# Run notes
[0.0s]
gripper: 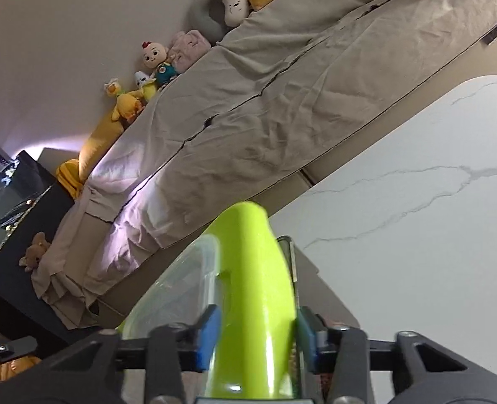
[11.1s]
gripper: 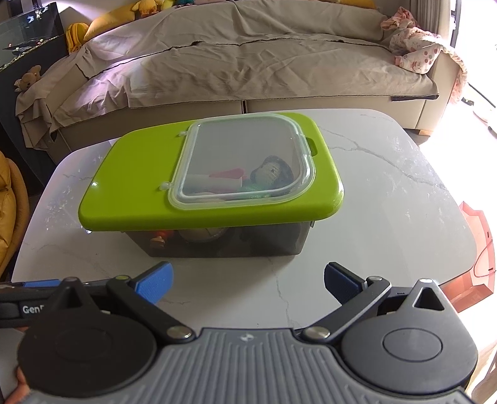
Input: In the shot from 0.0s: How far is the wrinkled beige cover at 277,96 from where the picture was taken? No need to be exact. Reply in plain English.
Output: Somewhere near 39 in.
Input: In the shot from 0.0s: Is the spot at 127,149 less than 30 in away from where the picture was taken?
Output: Nope.
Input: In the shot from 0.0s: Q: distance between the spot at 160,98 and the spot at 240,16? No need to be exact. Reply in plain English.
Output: ~22 in
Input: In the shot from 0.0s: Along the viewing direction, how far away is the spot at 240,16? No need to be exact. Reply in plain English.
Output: That's 51 in.
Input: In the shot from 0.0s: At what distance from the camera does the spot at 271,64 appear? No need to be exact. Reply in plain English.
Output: Roughly 52 in.
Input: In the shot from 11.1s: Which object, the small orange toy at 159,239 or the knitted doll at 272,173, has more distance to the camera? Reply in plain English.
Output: The small orange toy, I'd say.
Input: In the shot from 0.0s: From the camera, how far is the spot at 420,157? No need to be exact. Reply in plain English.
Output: That's 16 in.
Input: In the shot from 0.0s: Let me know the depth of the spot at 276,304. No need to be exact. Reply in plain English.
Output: Looks like 5 in.
